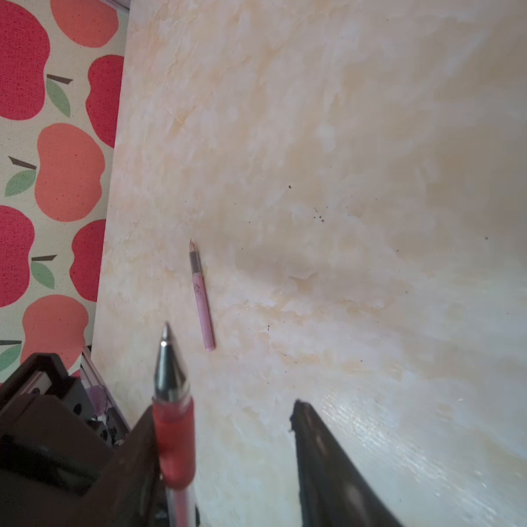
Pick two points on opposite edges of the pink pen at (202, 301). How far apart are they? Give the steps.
True size ~ 12.3 cm
Opposite edges: (191, 240), (211, 350)
Size in pixels = sqrt((211 - 191)**2 + (350 - 240)**2) = 112 px
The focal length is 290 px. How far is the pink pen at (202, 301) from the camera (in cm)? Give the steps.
Distance = focal length * true size / size in pixels = 290 * 12.3 / 112 = 31.8 cm
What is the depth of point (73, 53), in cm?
59.8
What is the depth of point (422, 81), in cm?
18.2
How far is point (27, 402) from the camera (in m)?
0.133
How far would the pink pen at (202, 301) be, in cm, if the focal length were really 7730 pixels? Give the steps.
Distance = focal length * true size / size in pixels = 7730 * 12.3 / 112 = 848.9 cm
